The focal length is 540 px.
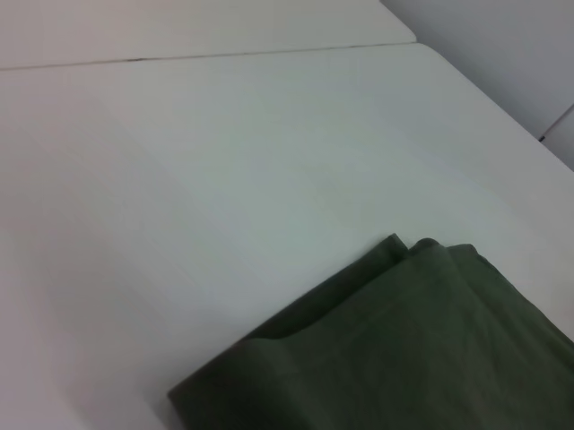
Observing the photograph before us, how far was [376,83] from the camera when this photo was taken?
57.0 cm

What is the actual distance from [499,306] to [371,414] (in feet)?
0.47

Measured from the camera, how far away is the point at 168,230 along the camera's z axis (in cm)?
30.0

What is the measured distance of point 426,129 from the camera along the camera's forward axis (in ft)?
1.81

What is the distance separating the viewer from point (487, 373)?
0.941 feet

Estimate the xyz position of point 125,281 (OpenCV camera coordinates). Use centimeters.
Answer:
(-7.5, 3.0, 26.5)

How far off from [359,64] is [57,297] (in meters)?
0.43

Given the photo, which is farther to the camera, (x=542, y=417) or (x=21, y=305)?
(x=542, y=417)

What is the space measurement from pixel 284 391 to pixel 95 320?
95 mm

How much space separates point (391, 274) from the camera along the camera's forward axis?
0.30 m

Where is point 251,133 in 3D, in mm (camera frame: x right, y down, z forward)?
(-22, -64, 402)

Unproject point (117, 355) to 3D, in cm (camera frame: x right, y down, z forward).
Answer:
(-7.1, 5.9, 23.8)

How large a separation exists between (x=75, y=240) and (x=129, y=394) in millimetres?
83

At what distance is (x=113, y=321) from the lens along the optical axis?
9.76 inches

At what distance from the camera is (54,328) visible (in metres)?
0.23

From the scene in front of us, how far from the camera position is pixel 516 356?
313 millimetres

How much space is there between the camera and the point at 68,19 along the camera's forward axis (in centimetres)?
39.1

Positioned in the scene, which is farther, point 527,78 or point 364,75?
point 527,78

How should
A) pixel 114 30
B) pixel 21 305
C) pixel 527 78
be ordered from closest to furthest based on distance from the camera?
pixel 21 305 → pixel 114 30 → pixel 527 78

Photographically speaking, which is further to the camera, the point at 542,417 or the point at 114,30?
the point at 114,30

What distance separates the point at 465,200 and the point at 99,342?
35.6 cm

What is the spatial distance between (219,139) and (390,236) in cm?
13.7

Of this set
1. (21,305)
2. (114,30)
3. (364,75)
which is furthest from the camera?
(364,75)
